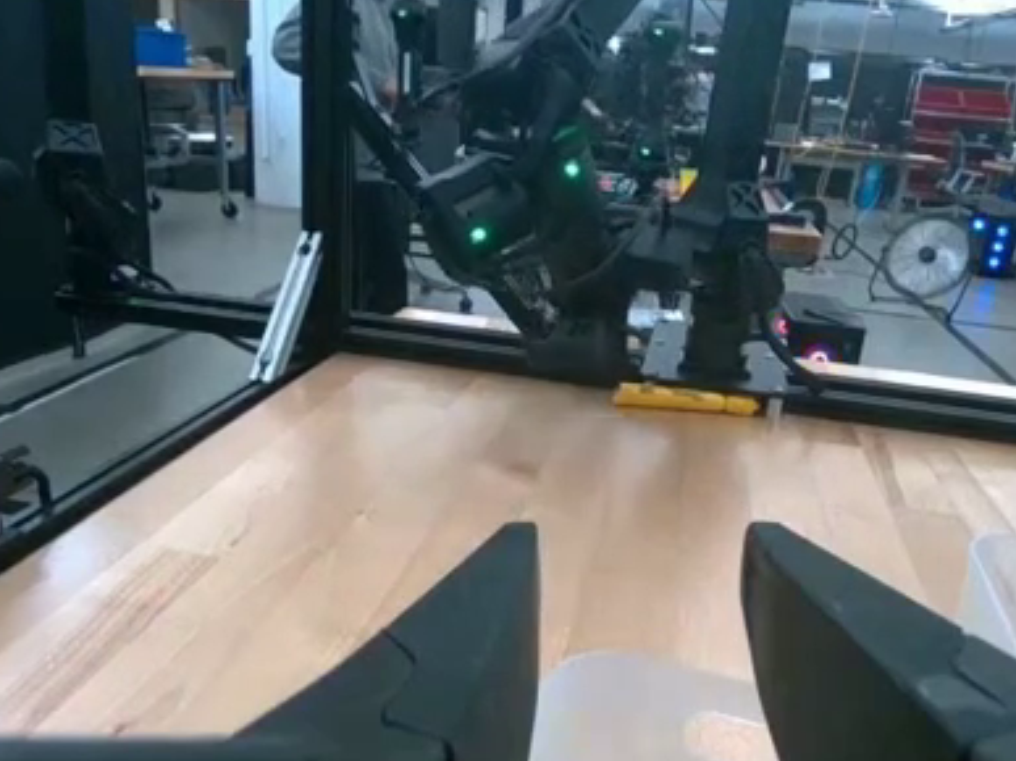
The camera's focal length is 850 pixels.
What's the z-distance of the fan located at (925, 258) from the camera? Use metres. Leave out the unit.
3.619
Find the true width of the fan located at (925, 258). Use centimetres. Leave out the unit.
35.5
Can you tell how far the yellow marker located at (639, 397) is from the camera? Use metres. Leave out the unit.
0.719
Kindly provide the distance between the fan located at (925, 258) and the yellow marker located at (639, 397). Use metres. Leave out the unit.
3.382
